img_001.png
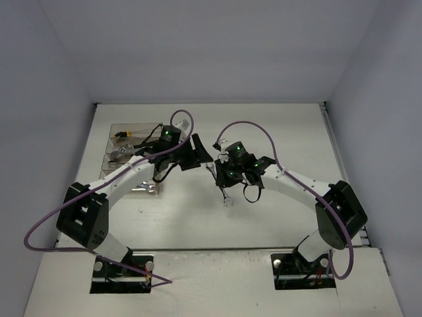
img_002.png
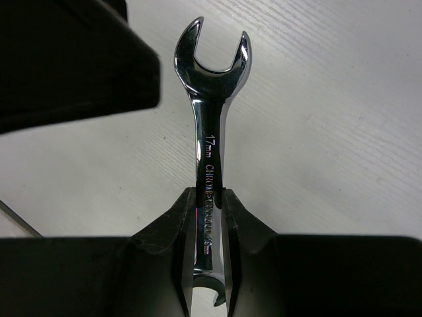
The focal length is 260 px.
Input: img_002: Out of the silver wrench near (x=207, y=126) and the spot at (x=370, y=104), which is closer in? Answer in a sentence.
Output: Looking at the silver wrench near (x=207, y=126) and the spot at (x=370, y=104), what sits nearer the lens is the silver wrench near (x=207, y=126).
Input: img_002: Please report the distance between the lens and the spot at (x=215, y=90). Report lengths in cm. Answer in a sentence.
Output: The spot at (x=215, y=90) sits 11.8cm from the camera.
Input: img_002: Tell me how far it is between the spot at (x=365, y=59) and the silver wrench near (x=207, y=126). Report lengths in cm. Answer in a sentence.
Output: distance from the spot at (x=365, y=59) to the silver wrench near (x=207, y=126) is roughly 13.8cm
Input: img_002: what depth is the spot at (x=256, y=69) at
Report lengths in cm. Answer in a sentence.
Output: The photo places the spot at (x=256, y=69) at a depth of 20.5cm.
